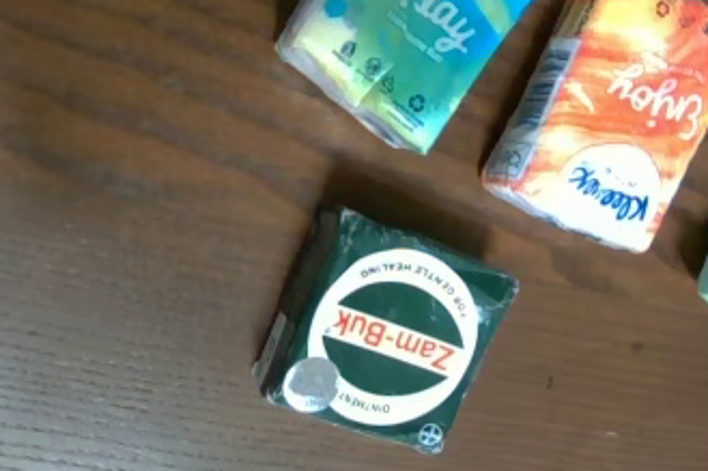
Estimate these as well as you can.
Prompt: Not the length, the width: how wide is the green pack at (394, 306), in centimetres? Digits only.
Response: 6.4

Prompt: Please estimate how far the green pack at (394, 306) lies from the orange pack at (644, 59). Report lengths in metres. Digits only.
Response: 0.102

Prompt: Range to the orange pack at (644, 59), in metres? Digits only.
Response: 0.202

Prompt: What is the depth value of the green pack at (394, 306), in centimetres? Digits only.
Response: 20.6

